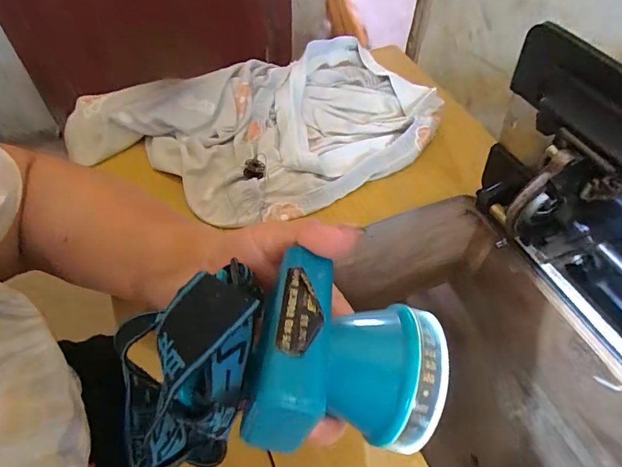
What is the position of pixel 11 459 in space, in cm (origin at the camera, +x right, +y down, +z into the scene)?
(-15.1, 11.4, 20.8)

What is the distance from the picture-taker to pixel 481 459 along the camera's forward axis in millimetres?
478

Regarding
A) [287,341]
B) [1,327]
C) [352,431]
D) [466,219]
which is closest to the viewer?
[287,341]

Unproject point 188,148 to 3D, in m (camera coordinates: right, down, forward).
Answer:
(-0.124, -0.086, 0.417)

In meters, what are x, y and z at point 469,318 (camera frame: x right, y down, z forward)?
(0.213, 0.114, 0.552)

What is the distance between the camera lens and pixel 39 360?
23.7cm

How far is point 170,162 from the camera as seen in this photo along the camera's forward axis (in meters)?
0.41

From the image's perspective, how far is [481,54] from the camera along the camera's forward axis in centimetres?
62.2

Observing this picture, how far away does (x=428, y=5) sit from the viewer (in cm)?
65.8

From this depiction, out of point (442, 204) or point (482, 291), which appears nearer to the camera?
point (442, 204)

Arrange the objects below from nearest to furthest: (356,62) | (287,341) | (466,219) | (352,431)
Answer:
(287,341)
(352,431)
(466,219)
(356,62)

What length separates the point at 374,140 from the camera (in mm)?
434

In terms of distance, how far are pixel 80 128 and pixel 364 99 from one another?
31.1 cm

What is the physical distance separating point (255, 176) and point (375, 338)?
25.6 centimetres

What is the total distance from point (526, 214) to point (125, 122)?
1.256 ft

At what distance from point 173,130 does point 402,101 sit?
10.06 inches

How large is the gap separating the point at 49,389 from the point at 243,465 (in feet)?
0.40

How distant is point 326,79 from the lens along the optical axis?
0.50 meters

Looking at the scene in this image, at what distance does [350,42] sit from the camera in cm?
51.6

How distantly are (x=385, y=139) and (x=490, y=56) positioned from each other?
30.9cm

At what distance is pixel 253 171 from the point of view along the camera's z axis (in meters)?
0.40

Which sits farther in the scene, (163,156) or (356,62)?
(356,62)

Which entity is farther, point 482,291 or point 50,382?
point 482,291
